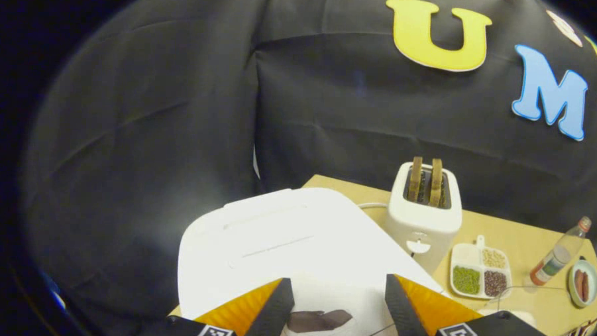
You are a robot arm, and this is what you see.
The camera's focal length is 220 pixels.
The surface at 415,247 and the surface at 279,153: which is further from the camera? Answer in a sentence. Given the surface at 415,247 and the surface at 279,153, the farther one from the lens is the surface at 279,153.
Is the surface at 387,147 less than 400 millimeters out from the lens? no
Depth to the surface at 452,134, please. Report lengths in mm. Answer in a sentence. Seen from the camera, the surface at 452,134 lies at a depth of 539 millimeters.
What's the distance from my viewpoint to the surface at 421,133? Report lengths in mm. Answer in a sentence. Along the camera's viewing axis, the surface at 421,133 is 596 millimeters out.
